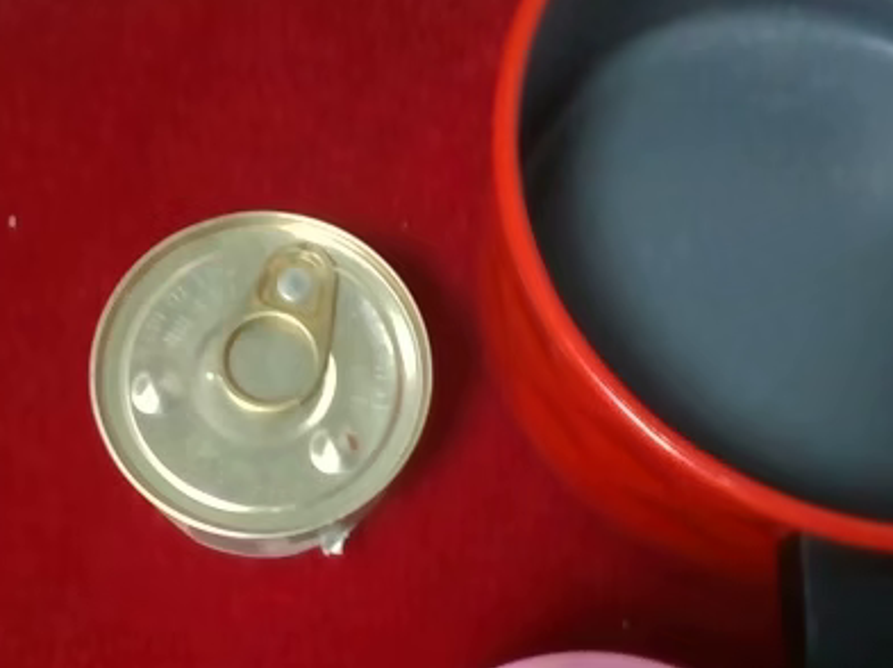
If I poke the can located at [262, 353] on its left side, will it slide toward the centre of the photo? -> yes
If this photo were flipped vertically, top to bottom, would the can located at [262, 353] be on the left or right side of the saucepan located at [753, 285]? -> left
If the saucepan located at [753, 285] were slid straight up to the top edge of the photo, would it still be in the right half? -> yes
